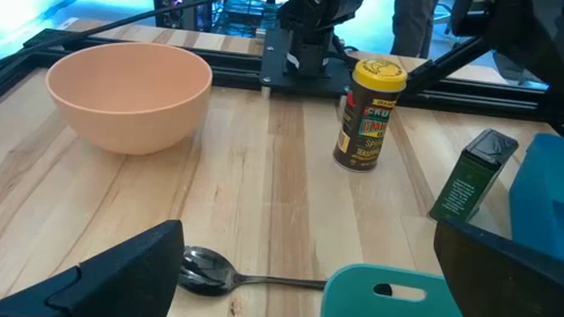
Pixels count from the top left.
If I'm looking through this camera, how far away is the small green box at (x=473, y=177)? approx. 30.4 cm
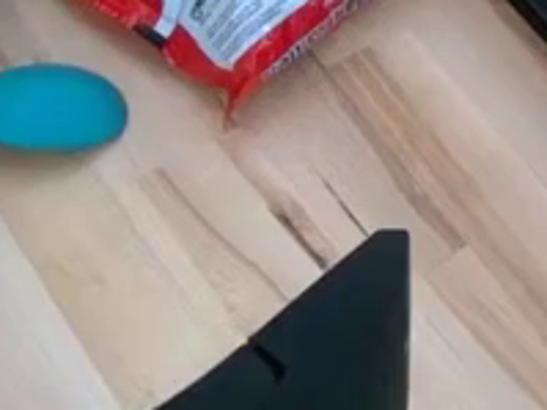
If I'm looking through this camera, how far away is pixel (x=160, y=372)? approx. 29.9 cm
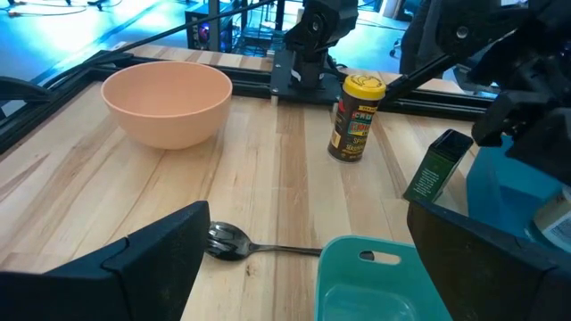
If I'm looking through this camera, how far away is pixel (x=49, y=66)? approx. 235.2 cm
